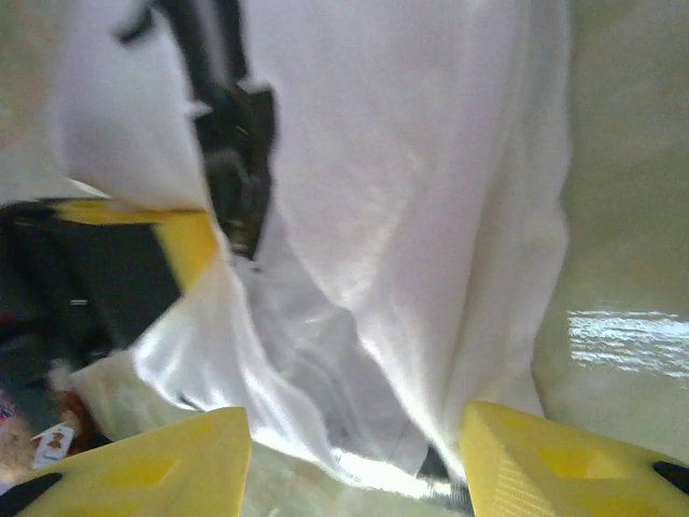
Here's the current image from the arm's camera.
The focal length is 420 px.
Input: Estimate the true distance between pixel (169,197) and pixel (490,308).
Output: 15.7 centimeters
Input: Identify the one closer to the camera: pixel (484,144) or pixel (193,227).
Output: Pixel (484,144)
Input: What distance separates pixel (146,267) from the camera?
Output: 17.7 centimeters
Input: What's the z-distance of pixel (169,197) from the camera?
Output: 20.4 centimeters
